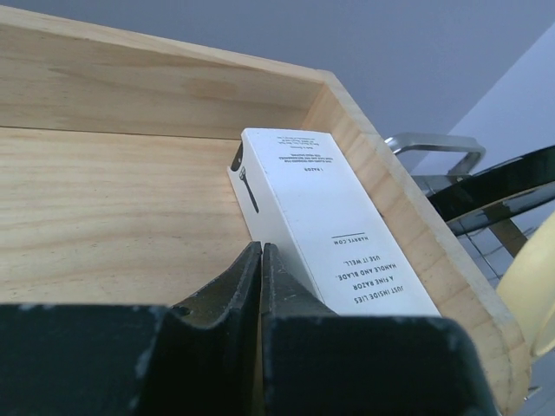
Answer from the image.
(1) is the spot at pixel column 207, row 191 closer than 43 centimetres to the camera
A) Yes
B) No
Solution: A) Yes
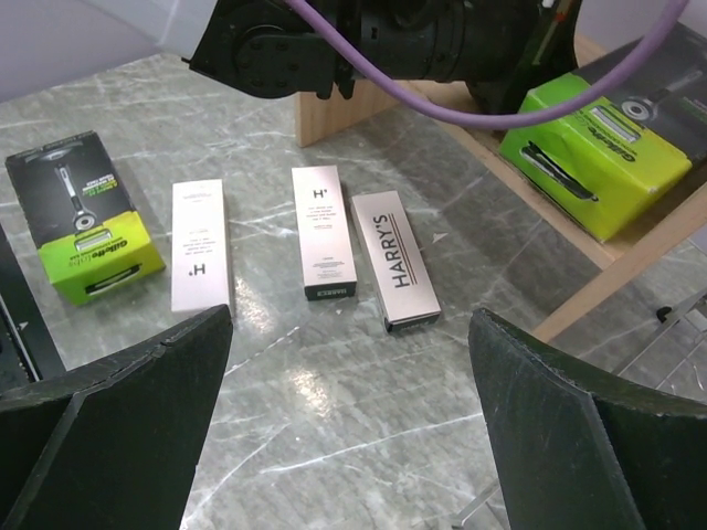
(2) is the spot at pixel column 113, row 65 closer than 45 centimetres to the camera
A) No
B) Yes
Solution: A) No
